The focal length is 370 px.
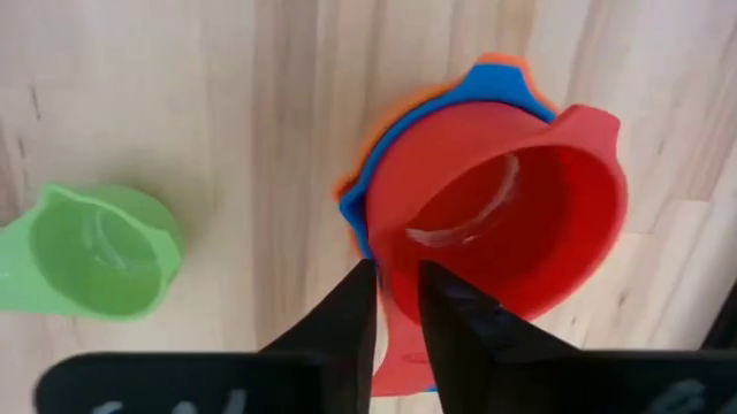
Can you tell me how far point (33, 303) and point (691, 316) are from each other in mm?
354

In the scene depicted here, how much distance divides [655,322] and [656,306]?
0.041 ft

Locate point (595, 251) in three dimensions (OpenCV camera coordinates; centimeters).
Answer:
(7.2, 1.3, 11.6)

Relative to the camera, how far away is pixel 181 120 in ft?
0.542

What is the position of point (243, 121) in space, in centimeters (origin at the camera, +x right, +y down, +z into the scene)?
(-5.5, -4.0, 16.7)

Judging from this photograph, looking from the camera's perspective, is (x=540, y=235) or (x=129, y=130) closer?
(x=540, y=235)

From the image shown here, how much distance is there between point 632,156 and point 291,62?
0.560ft

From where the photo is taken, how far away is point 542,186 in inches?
5.33

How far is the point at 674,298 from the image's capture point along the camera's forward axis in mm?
219

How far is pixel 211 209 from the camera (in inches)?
7.14

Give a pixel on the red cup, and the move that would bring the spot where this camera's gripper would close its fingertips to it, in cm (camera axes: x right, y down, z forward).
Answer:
(507, 219), offset (4.7, -1.5, 4.1)

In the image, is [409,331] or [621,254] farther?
[621,254]

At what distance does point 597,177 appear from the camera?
4.11 inches

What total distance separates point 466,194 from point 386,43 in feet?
0.240

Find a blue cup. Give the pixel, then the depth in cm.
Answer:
(507, 81), 11.1 cm

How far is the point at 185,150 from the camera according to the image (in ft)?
0.557

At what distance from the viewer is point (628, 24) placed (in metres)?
0.161

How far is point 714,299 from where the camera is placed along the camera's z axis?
221 mm

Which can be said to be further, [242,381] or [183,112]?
[183,112]
